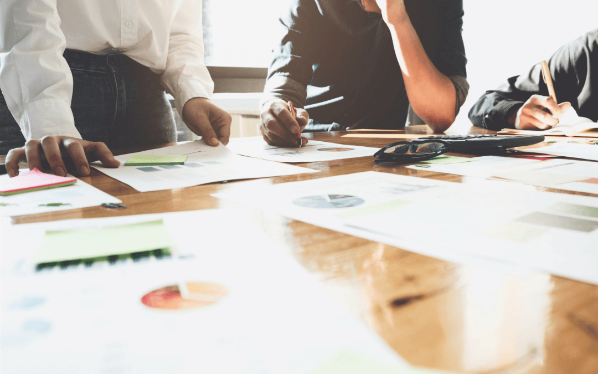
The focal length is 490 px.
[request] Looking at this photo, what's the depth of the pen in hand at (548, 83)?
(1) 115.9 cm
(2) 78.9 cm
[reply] 1
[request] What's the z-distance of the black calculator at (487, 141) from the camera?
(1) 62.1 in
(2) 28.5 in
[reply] 2
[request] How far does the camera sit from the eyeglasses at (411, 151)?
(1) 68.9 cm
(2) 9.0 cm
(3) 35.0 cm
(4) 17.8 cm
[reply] 1
